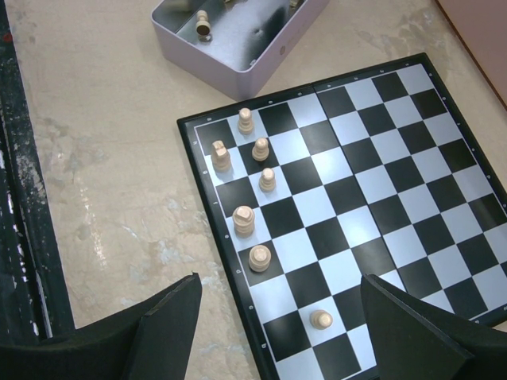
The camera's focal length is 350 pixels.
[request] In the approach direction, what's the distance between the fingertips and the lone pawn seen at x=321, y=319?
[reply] 49 millimetres
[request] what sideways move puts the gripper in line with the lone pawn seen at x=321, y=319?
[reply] right: 30 millimetres
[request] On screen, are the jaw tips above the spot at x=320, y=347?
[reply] yes
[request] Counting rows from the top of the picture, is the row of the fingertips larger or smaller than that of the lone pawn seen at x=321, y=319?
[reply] smaller
